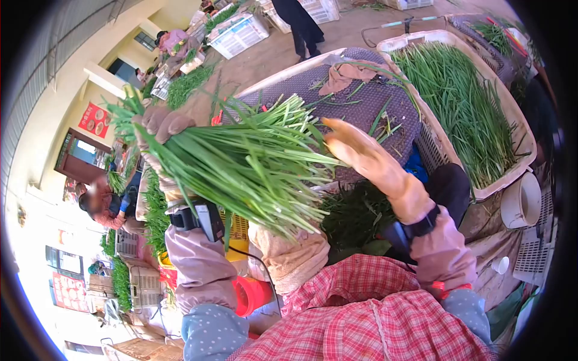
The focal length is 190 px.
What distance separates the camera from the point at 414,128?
39.0cm

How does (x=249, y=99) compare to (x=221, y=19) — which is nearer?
(x=249, y=99)

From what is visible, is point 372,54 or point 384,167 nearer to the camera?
point 384,167

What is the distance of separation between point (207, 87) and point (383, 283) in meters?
2.20

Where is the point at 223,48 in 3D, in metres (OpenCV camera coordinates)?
(-0.668, -1.429, 1.633)

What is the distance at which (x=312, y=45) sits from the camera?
1054 mm

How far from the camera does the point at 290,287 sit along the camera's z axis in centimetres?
40.2

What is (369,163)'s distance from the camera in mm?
234

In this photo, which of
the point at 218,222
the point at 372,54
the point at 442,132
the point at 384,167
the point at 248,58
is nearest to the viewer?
the point at 384,167

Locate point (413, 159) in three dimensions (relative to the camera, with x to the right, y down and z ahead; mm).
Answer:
(562, -71, 649)

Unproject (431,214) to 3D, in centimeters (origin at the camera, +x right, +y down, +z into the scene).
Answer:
(22.0, 5.6, 20.5)

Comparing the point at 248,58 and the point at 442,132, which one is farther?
the point at 248,58

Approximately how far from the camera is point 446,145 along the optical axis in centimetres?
34.1

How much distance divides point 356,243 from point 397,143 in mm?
387

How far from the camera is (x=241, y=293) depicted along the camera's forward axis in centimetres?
81.1

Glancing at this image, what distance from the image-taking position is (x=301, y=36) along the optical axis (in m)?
0.98

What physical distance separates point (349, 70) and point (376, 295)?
2.018ft

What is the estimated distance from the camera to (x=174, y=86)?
1993 millimetres

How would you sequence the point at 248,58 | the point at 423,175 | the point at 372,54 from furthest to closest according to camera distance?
the point at 248,58
the point at 423,175
the point at 372,54

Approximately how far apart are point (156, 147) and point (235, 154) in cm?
10.6

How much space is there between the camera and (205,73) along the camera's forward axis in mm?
1961

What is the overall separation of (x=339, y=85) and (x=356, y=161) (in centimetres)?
40.3

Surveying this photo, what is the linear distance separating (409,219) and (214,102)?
1.78m
